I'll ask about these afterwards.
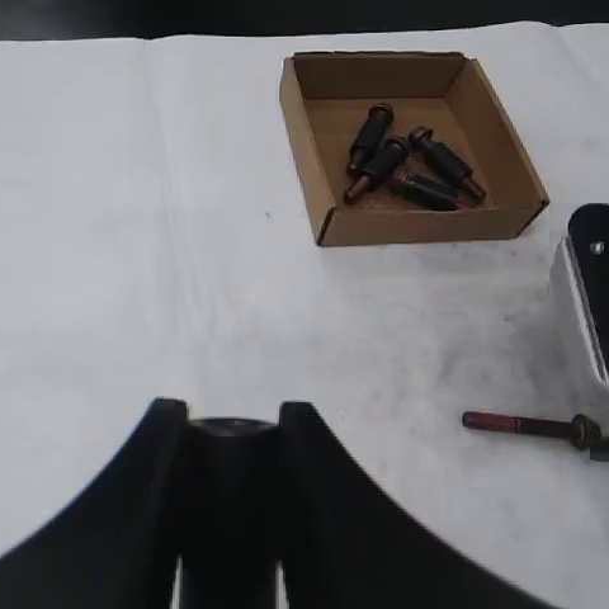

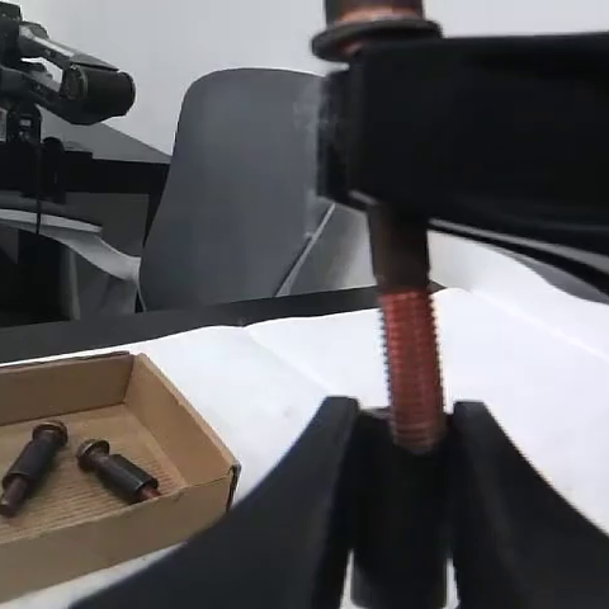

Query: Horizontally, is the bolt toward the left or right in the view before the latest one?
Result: right
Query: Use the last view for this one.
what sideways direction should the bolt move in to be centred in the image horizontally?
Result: right
